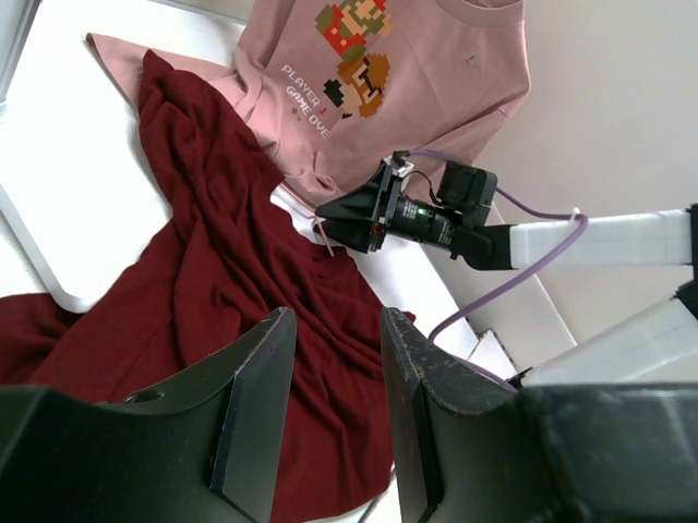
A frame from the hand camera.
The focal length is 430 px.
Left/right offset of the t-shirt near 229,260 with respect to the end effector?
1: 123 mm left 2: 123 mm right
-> 1
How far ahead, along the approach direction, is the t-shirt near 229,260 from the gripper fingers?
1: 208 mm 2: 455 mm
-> 1
